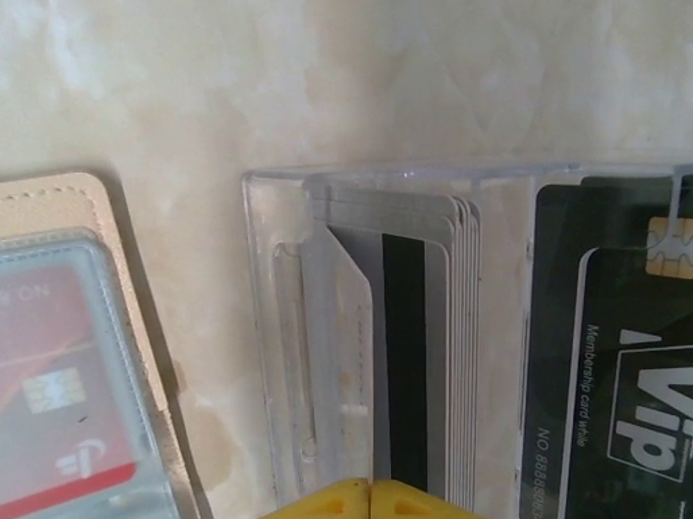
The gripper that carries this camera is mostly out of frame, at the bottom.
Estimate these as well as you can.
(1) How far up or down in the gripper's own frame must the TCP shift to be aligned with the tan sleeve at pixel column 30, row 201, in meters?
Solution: Up 0.044 meters
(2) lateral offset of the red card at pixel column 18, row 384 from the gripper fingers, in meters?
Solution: Left 0.077 meters
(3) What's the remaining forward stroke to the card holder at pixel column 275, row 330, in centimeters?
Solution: About 5.7 centimeters
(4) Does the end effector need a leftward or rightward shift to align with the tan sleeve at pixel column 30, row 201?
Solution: Left
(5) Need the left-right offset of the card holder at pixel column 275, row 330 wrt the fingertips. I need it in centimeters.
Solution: Left 2.5 centimeters
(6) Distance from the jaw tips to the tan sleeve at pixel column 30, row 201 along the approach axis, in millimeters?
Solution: About 41 millimeters
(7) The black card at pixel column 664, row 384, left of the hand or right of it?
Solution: Right
